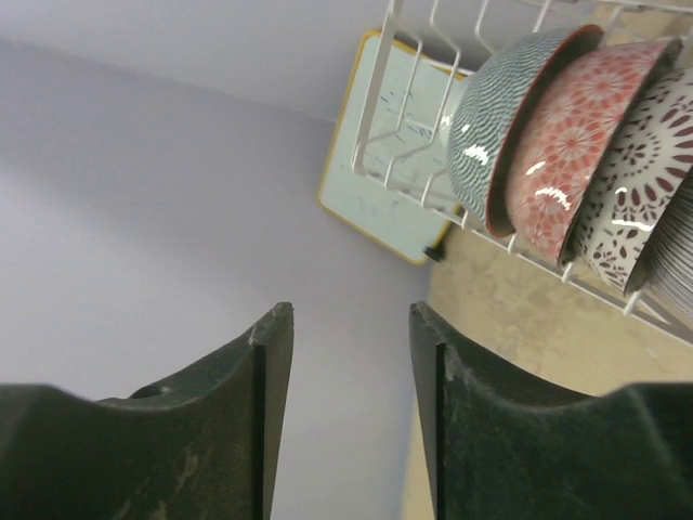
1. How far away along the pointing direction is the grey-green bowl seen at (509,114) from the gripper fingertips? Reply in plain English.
The axial distance from the jaws to the grey-green bowl is 10 cm.
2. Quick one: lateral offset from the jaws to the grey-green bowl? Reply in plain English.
To be in line with the grey-green bowl, the fingertips should slide 7 cm right.
